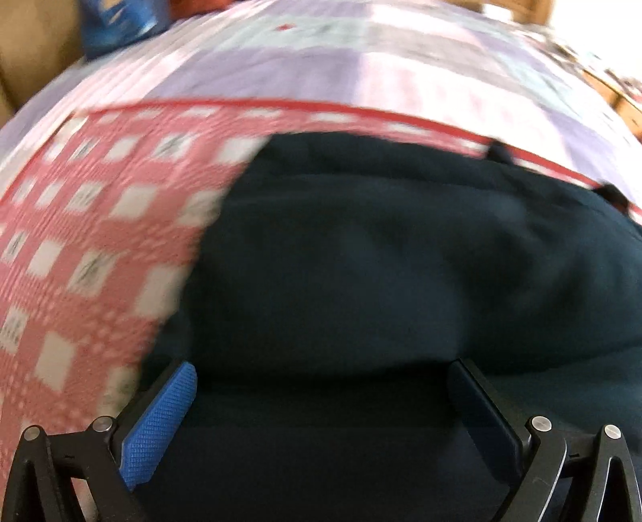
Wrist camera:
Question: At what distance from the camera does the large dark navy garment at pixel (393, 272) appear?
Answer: 0.127 m

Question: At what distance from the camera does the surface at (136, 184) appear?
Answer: 0.178 m

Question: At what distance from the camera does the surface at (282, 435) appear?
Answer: 0.094 m

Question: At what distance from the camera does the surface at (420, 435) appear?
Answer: 0.091 m

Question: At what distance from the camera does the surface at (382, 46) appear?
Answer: 0.285 m

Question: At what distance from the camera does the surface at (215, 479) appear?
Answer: 0.077 m

